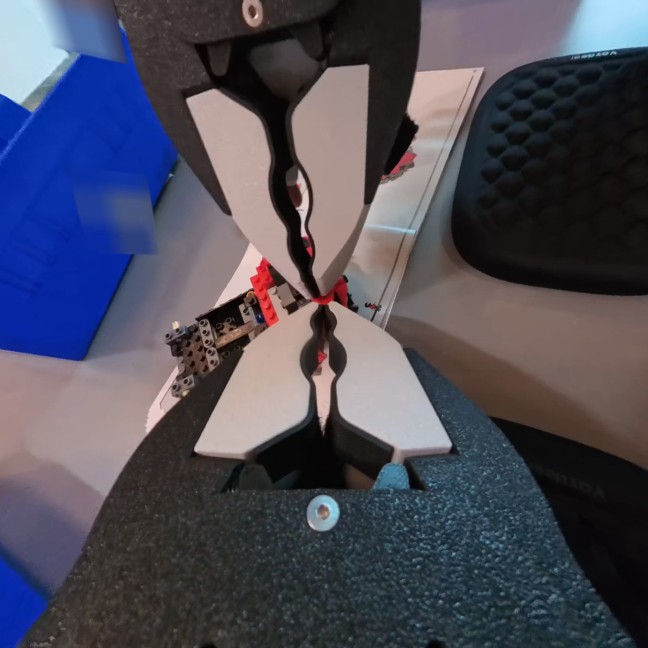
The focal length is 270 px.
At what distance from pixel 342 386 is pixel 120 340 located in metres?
0.229

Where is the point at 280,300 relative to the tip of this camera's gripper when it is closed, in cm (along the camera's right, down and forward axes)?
(-2.8, -0.6, 3.3)

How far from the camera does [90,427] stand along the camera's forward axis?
0.659 ft

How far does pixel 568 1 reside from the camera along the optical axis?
24.0 cm

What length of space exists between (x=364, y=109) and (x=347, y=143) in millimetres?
11

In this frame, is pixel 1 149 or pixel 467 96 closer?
pixel 467 96

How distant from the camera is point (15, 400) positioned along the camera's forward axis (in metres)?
0.233

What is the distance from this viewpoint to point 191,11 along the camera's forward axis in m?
0.078

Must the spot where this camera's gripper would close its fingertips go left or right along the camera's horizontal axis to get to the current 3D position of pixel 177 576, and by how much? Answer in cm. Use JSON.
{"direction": "left", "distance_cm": 2.3}

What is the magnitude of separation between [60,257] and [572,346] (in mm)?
339

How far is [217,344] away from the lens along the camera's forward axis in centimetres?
18.7

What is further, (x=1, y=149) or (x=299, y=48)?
(x=1, y=149)

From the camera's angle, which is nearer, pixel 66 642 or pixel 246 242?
pixel 66 642

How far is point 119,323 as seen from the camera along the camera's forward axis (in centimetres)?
23.6

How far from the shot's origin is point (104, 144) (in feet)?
0.754

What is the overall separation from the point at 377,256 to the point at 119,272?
237 millimetres

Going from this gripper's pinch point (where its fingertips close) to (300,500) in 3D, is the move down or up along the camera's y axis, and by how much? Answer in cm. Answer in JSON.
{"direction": "down", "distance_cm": 4.2}

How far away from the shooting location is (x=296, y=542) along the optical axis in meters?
0.046

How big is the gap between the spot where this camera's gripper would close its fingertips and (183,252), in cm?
17.7

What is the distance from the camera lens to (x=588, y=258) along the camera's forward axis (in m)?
0.137

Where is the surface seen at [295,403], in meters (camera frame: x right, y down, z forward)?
(-0.008, 0.022, 0.076)

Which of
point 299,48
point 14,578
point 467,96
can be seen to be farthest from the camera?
point 467,96

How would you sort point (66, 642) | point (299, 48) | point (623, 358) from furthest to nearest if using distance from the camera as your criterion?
point (623, 358) > point (299, 48) > point (66, 642)

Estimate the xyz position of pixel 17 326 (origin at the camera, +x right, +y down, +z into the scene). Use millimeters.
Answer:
(-209, 2, 185)

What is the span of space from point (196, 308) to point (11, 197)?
12.9 centimetres

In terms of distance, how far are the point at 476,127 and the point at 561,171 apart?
6.9cm

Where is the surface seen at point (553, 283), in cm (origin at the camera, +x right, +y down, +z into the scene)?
(12.6, -2.2, 14.9)
